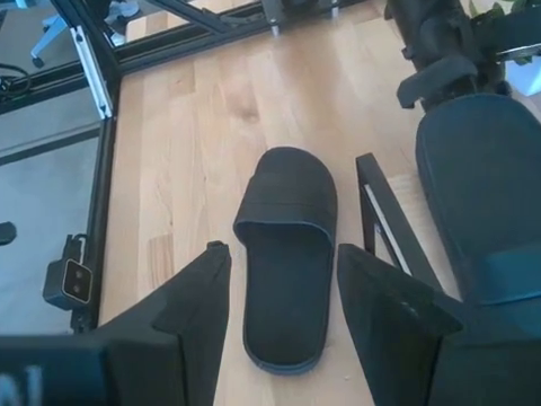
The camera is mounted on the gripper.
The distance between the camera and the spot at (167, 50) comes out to 66.5 cm.
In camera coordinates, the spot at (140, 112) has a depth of 60.9 cm.
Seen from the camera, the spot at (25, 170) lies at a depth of 182.0 cm.
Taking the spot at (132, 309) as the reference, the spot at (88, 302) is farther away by 34.2 cm.
